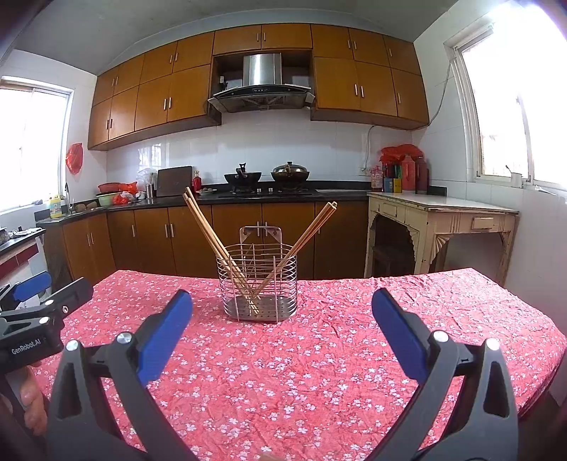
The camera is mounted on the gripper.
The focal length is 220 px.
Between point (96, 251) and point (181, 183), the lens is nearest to point (96, 251).
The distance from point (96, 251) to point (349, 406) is 2.14 meters.
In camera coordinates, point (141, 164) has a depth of 2.03 meters.
